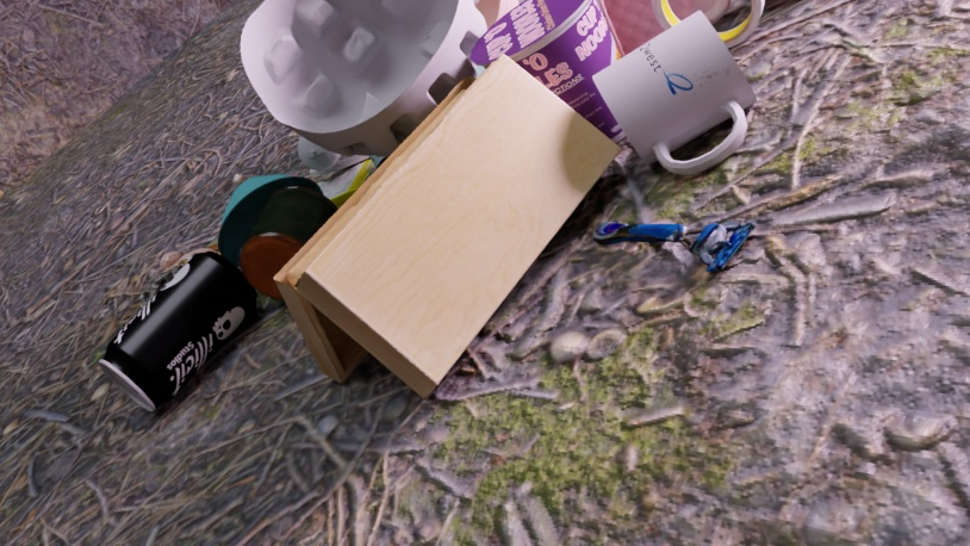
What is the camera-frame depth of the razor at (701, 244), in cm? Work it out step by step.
Edge pixels: (594, 236), (751, 236)
Actual size across the view ≈ 10.8 cm
Apparent size = 751 - 594 = 157 px
Focal length ≈ 1090 px
Distance from the camera = focal length * actual size / apparent size = 1090 * 10.8 / 157 = 75.0 cm
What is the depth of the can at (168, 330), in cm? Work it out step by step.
Edge pixels: (120, 385), (239, 269)
Actual size across the view ≈ 16.0 cm
Apparent size = sqrt((239 - 120)^2 + (385 - 269)^2) = 166 px
Distance from the camera = focal length * actual size / apparent size = 1090 * 16.0 / 166 = 105.1 cm
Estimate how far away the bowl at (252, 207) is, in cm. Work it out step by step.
Edge pixels: (219, 251), (308, 178)
Actual size across the view ≈ 12.0 cm
Apparent size = sqrt((308 - 219)^2 + (251 - 178)^2) = 115 px
Distance from the camera = focal length * actual size / apparent size = 1090 * 12.0 / 115 = 113.7 cm
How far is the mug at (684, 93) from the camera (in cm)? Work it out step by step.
Edge pixels: (643, 43), (717, 164)
Actual size across the view ≈ 10.8 cm
Apparent size = sqrt((717 - 643)^2 + (164 - 43)^2) = 142 px
Distance from the camera = focal length * actual size / apparent size = 1090 * 10.8 / 142 = 82.9 cm
